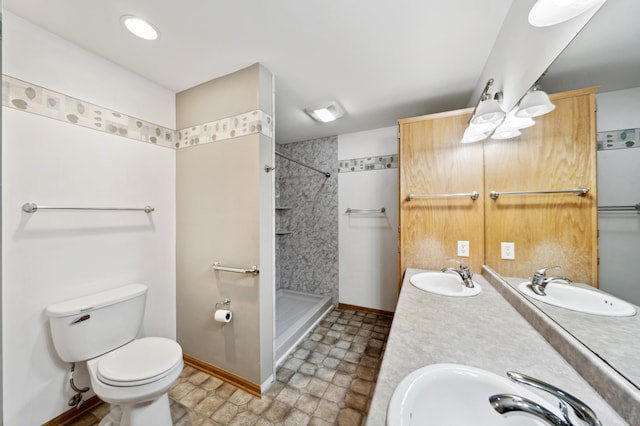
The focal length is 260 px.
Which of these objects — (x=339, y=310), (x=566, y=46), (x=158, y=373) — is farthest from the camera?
(x=339, y=310)

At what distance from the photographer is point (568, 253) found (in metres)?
1.12

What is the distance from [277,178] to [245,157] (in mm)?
1747

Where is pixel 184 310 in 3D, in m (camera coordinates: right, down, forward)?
(-1.09, 0.78, 2.10)

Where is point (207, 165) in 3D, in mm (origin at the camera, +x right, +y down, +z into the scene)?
(-849, -359, 1976)

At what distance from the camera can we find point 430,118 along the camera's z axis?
6.95 feet

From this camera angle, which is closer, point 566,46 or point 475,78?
point 566,46

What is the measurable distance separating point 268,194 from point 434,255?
4.52ft

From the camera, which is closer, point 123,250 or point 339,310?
point 123,250

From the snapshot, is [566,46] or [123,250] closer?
[566,46]

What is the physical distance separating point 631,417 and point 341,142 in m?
2.89

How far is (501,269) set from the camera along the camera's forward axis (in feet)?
5.43

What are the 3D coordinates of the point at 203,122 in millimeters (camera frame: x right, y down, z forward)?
(-891, -692, 2000)

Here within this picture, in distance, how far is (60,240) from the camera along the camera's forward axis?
1.54 m

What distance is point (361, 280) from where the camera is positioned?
3045 mm

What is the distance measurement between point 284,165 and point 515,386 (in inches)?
124

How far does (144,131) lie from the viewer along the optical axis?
1937 mm

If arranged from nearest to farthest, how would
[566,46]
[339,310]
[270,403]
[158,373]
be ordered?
[566,46] → [158,373] → [270,403] → [339,310]

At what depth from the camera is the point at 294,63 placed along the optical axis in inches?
69.9

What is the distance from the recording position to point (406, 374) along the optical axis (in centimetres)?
90

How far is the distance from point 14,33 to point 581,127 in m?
2.71

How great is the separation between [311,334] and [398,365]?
69.6 inches

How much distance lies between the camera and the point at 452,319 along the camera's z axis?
4.14 ft
